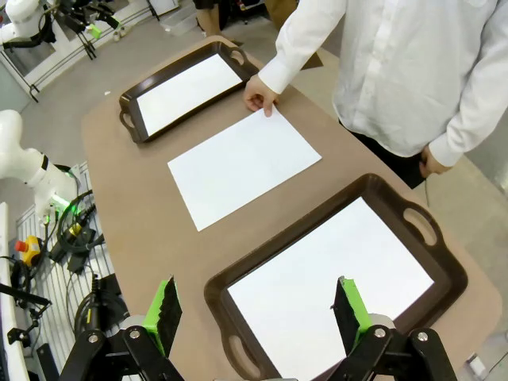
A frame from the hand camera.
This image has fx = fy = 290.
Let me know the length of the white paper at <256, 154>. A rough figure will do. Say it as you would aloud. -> Twenty-nine centimetres.
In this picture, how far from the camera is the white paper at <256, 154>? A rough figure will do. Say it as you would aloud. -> Sixty-two centimetres.
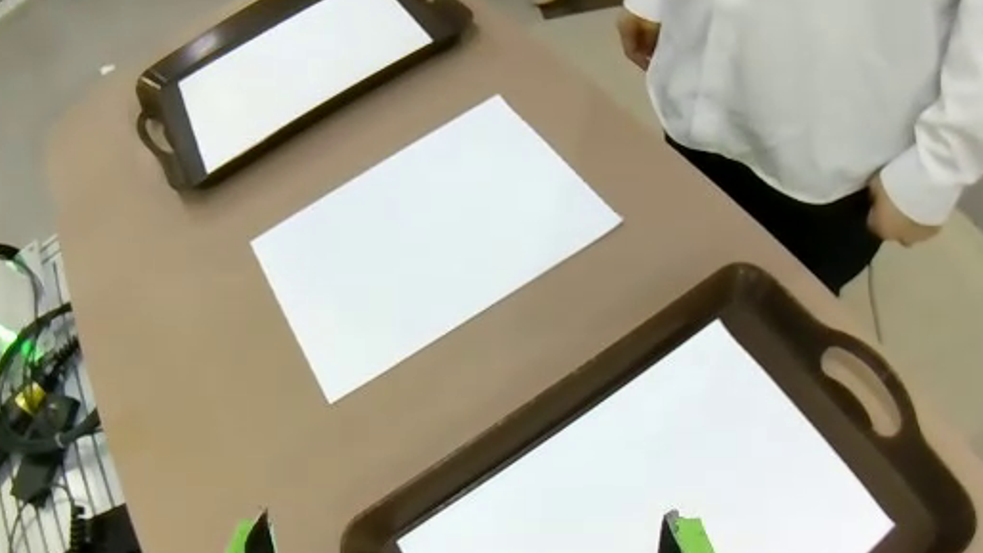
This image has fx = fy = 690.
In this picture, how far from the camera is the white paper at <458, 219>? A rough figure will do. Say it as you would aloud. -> Sixty-three centimetres.
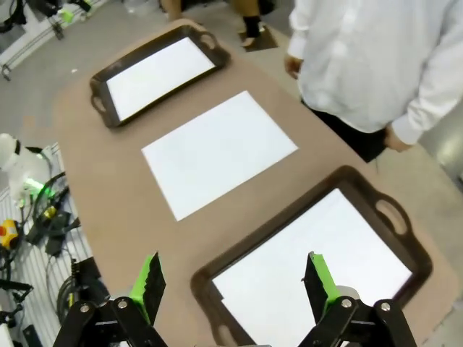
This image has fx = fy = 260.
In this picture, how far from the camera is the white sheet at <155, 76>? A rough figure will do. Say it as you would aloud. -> Seventy centimetres.
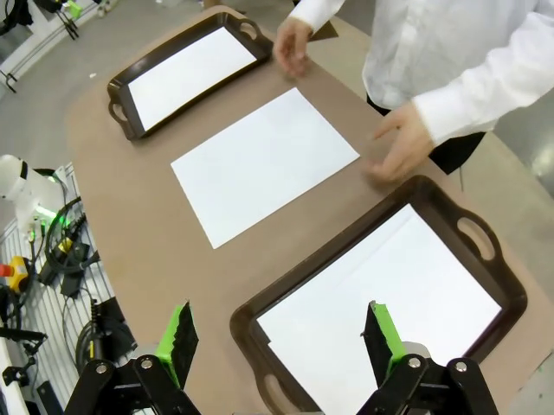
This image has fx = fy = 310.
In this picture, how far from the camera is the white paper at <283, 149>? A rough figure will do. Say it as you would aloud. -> Fifty-six centimetres.
